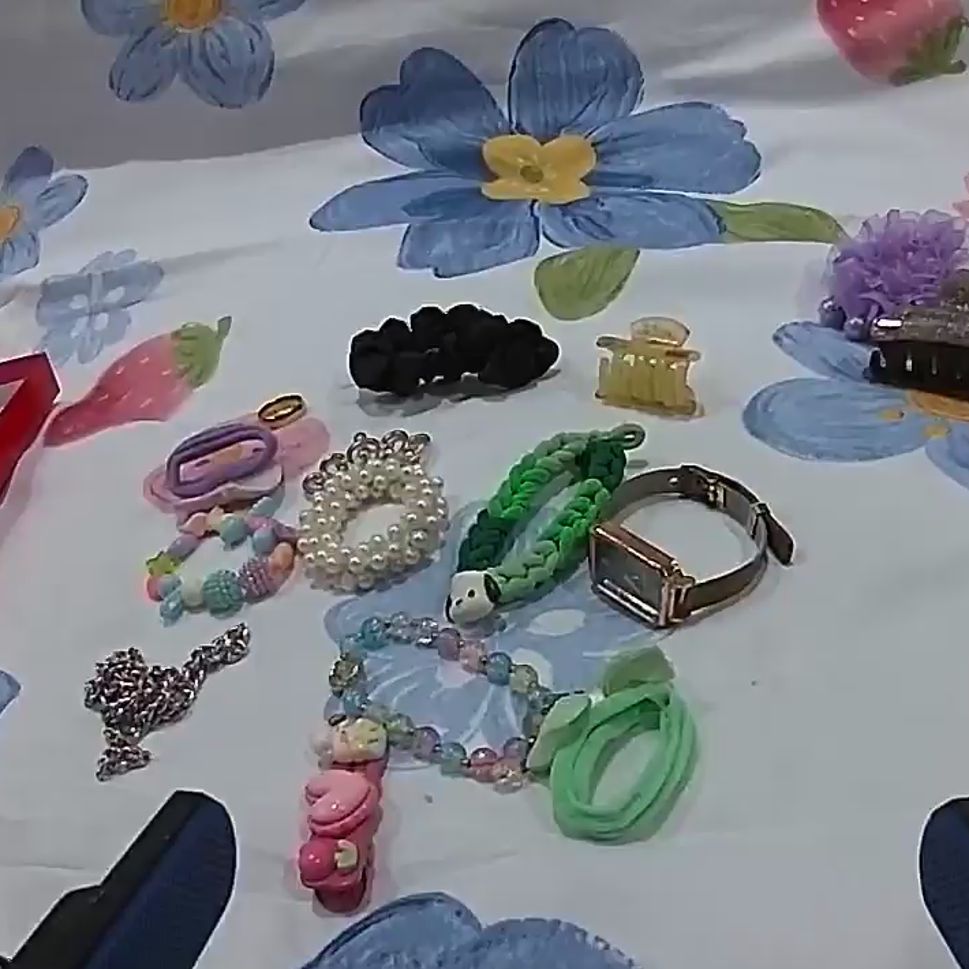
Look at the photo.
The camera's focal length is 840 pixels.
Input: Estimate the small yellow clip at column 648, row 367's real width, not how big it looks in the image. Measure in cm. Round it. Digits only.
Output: 4
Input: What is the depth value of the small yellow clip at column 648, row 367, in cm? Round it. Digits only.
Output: 32
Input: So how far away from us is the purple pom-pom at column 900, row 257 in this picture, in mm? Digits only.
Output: 354
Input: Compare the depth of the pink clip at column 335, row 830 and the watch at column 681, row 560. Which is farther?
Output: watch
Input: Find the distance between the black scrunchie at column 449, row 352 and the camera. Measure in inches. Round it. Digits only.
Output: 13
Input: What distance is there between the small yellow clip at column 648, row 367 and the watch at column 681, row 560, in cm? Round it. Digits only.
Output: 9
